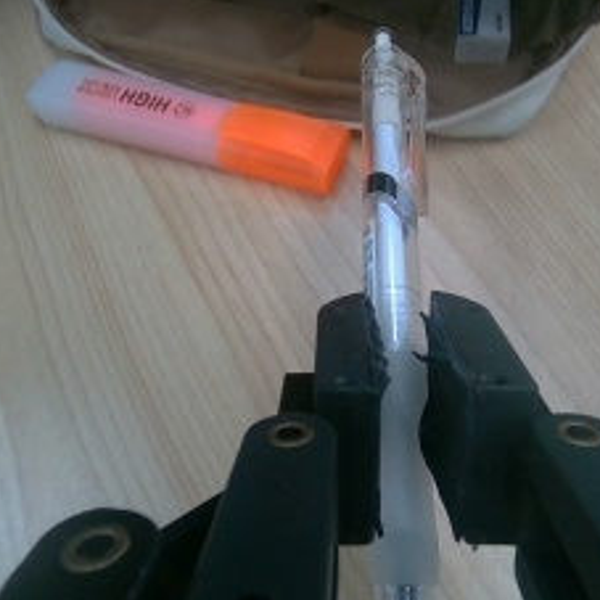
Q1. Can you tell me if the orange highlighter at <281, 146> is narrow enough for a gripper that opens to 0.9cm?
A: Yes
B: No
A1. B

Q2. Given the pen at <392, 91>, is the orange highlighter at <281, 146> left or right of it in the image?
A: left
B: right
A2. A

